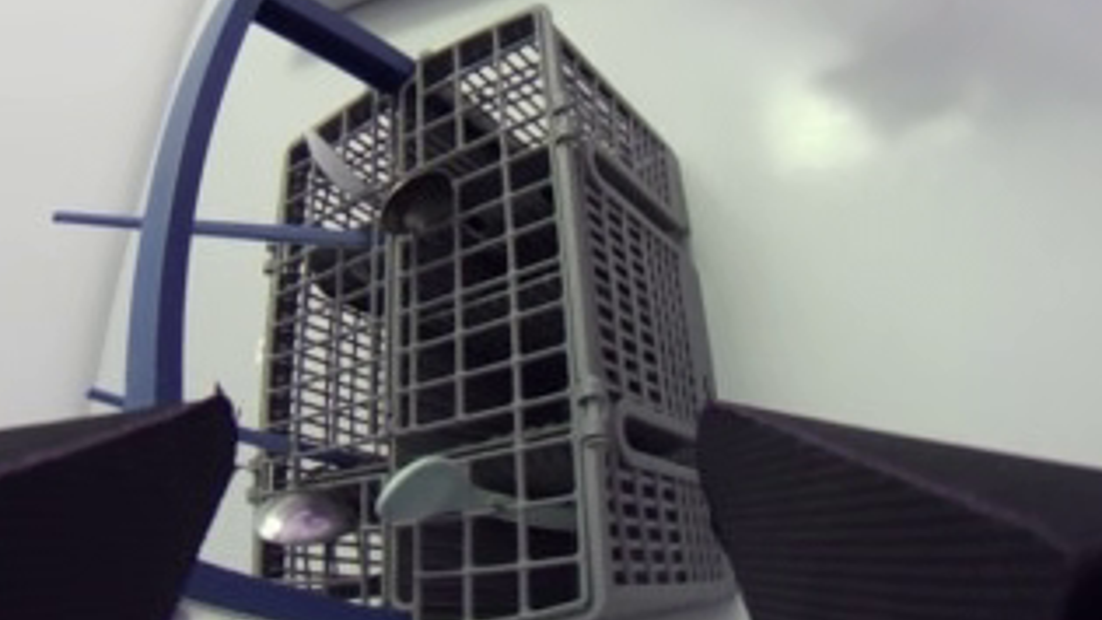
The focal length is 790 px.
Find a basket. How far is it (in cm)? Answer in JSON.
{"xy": [491, 345], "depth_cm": 25.6}
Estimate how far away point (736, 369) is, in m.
0.315
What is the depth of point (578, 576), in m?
0.203
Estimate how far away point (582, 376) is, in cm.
22.2
